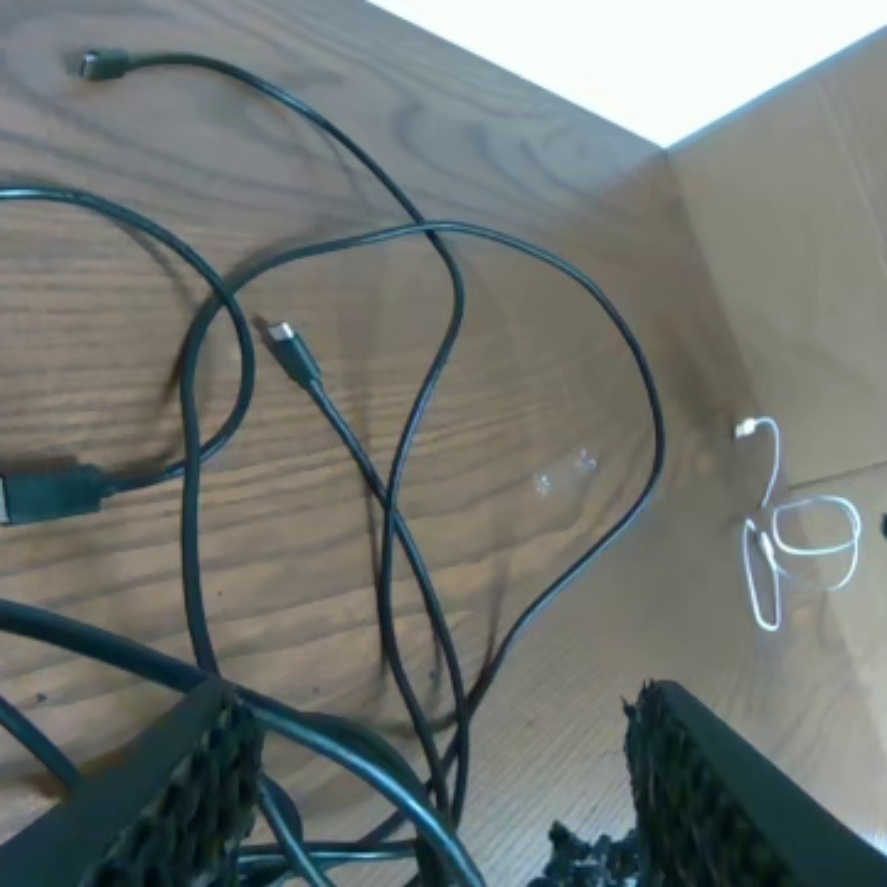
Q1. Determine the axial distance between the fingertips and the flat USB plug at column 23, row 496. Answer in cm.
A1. 12.4 centimeters

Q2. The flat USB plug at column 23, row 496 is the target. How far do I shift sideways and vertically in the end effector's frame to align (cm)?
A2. left: 11.8 centimeters; down: 4.0 centimeters

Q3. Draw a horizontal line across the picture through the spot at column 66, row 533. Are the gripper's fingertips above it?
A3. no

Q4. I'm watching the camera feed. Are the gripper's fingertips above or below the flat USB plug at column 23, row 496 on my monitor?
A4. below

